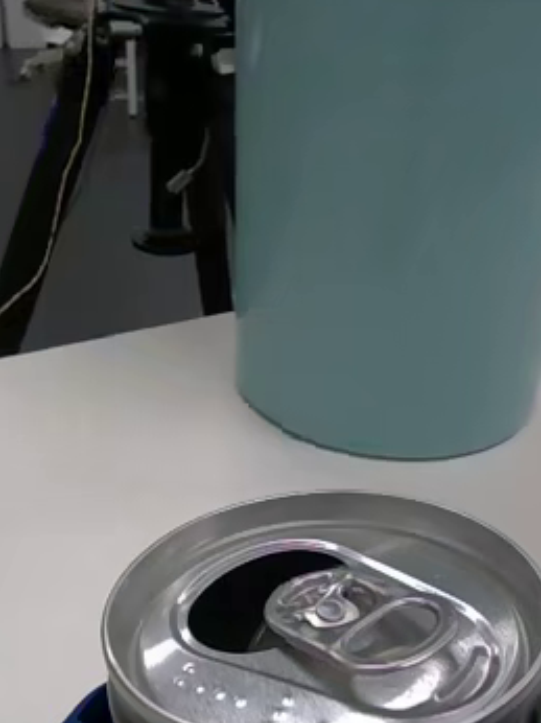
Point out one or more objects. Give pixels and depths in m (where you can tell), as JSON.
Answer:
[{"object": "light blue bin", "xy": [414, 134], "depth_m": 0.280}, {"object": "aluminum can", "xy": [328, 655]}]

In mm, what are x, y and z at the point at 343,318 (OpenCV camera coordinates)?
(29, -16, 320)

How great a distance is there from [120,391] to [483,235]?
0.184 m

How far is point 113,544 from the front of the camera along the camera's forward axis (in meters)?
0.297

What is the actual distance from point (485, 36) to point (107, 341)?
247mm

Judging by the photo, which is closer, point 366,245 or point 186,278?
point 366,245

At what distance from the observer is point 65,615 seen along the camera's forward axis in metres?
0.266

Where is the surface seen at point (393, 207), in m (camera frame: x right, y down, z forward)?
(0.044, -0.055, 0.293)

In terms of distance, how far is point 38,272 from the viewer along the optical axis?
0.729 m

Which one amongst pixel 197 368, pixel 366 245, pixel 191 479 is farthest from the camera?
pixel 197 368

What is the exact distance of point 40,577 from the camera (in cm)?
28.1

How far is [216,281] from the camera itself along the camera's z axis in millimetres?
915

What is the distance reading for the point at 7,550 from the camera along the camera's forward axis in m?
0.292

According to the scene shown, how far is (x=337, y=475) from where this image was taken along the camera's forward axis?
1.111 ft

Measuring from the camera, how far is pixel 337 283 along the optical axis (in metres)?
0.314

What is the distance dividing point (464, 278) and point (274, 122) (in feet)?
0.296

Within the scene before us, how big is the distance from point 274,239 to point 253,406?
0.283 feet

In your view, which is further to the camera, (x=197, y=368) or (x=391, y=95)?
(x=197, y=368)
